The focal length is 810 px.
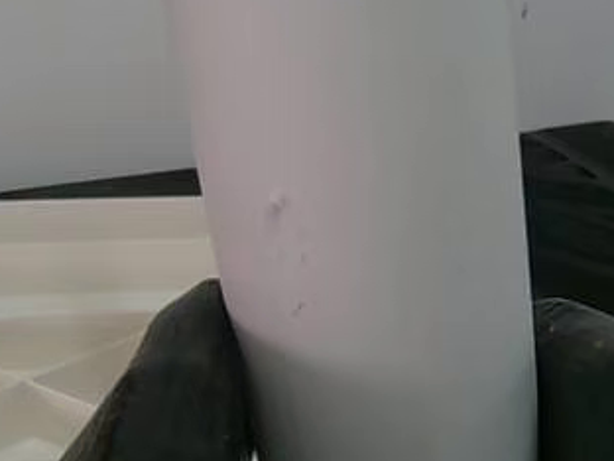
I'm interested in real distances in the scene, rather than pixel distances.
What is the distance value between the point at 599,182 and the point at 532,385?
0.579 meters

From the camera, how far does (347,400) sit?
0.073 m

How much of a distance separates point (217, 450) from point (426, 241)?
0.025 m

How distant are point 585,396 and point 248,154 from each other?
0.037 m

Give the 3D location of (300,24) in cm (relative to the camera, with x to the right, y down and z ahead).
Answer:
(-0.1, -1.8, 7.0)

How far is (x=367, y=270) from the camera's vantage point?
0.232 feet

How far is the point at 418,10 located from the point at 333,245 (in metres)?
0.021

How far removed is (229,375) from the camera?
0.248ft

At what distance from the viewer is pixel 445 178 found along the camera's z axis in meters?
0.071

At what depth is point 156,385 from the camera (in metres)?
0.070

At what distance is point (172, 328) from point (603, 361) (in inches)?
1.61

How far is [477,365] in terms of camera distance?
0.239 ft

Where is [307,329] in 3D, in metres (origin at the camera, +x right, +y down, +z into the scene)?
(0.000, 0.009, 0.073)

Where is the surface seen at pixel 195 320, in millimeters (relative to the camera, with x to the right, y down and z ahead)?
(-11, 9, 80)

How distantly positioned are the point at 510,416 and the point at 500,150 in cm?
2.5

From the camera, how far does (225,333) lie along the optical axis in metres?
0.080

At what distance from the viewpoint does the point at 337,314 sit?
0.236 feet

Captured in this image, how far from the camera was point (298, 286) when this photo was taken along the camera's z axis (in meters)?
0.073
